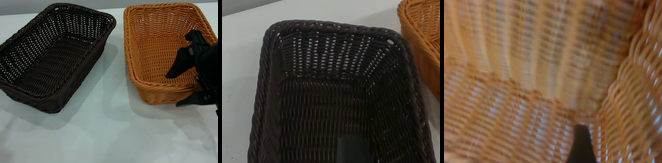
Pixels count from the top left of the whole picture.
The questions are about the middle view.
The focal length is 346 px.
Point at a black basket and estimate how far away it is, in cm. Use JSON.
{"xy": [314, 113], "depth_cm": 50.6}
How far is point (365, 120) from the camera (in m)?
0.505
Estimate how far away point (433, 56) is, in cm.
48.9
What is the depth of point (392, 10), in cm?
65.1
